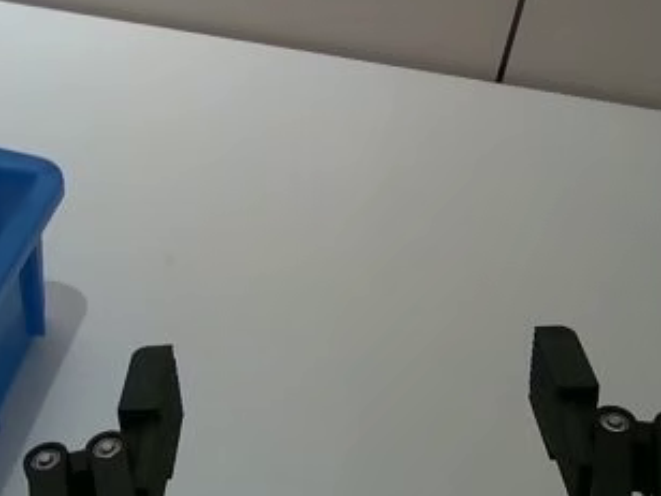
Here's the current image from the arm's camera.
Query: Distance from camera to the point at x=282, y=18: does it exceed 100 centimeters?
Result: No
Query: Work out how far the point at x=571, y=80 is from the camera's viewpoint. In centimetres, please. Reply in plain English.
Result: From the viewpoint of this photo, the point at x=571, y=80 is 55.0 centimeters away.
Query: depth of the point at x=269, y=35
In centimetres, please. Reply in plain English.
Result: The range from the camera to the point at x=269, y=35 is 54.8 centimeters.
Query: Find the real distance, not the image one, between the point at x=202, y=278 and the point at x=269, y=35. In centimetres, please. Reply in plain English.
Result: The point at x=202, y=278 and the point at x=269, y=35 sit about 22.9 centimeters from each other.
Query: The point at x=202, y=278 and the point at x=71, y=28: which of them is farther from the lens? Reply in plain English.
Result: Measured from the camera, the farther of the point at x=202, y=278 and the point at x=71, y=28 is the point at x=71, y=28.
